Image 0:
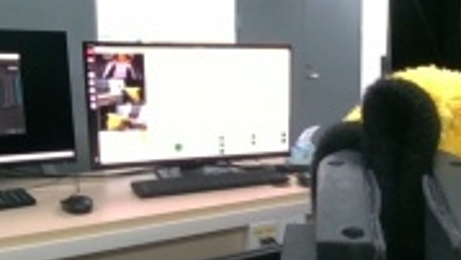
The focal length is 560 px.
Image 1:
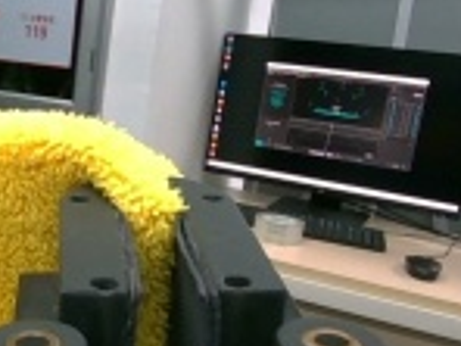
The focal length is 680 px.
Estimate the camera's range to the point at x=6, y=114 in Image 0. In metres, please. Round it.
1.6 metres
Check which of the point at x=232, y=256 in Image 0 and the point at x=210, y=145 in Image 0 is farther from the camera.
the point at x=210, y=145 in Image 0
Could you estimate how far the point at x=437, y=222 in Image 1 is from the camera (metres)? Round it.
1.9 metres
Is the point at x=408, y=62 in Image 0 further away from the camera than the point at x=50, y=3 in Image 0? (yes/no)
no
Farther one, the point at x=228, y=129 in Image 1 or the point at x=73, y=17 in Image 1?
the point at x=228, y=129 in Image 1
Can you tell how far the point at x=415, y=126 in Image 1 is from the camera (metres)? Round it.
1.7 metres
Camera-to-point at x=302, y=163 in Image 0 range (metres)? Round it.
1.8 metres
